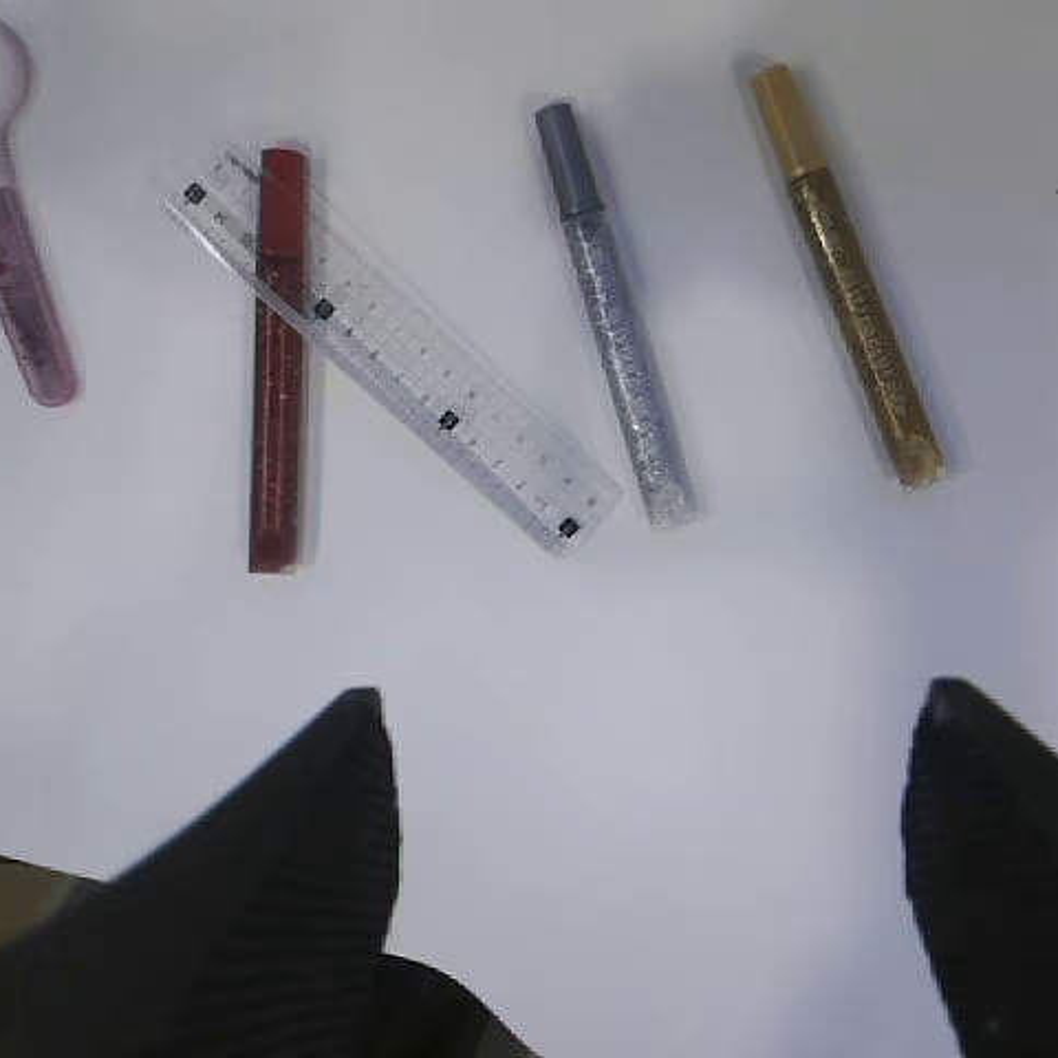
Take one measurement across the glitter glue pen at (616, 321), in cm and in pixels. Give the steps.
Actual size ≈ 13.0 cm
Opposite edges: (551, 104), (677, 525)
Apparent size = sqrt((677 - 551)^2 + (525 - 104)^2) = 439 px
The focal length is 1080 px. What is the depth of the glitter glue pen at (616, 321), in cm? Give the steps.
Depth = focal length * actual size / apparent size = 1080 * 13.0 / 439 = 32.0 cm
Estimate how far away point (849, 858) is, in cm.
34.3
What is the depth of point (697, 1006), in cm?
35.2
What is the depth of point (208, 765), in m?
0.359
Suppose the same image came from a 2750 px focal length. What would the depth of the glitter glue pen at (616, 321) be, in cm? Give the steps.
Depth = focal length * actual size / apparent size = 2750 * 13.0 / 439 = 81.4 cm
